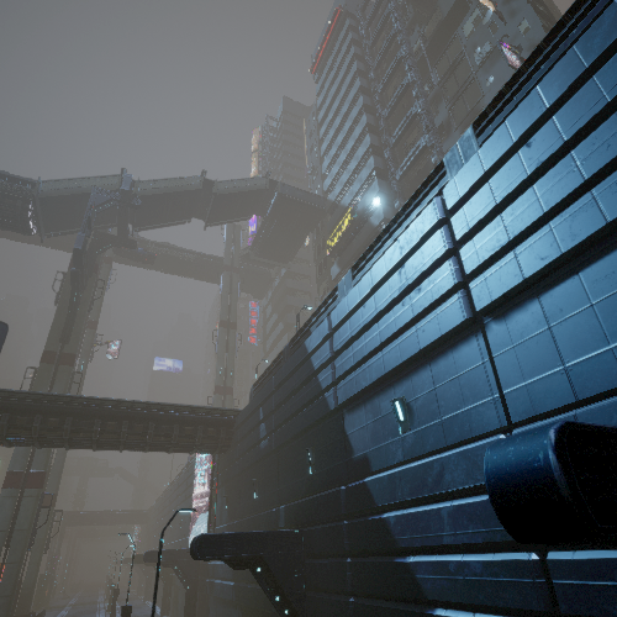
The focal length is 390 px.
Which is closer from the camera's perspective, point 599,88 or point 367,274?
point 599,88

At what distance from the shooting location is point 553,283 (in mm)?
6703

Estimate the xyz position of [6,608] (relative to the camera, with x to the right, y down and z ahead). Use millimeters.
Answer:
(-17880, 17901, 22756)

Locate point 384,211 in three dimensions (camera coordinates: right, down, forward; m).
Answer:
(6.15, -7.60, 32.09)

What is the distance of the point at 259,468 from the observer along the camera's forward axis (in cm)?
1892

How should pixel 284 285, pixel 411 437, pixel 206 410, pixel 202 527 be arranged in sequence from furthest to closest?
pixel 284 285 > pixel 202 527 > pixel 206 410 > pixel 411 437

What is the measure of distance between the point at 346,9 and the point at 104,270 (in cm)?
4223

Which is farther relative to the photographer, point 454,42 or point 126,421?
point 454,42

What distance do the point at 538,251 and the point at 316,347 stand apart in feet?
30.5

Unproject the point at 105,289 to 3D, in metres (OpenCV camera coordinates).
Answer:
(-23.54, -2.00, 47.47)

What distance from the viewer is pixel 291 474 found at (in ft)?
50.0

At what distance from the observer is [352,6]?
167 feet

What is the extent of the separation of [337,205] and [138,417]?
28.7 metres

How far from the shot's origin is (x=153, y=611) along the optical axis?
10.2 meters

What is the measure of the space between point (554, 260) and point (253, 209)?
136 ft

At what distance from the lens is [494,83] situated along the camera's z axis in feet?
90.5

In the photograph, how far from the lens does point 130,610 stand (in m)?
18.0

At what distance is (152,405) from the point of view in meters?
22.4

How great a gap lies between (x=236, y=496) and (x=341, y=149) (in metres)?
35.8

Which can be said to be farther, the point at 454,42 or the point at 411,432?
the point at 454,42

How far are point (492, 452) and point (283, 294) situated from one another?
5684cm

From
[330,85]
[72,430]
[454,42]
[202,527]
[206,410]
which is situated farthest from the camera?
[330,85]

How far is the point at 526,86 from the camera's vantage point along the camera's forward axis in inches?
338
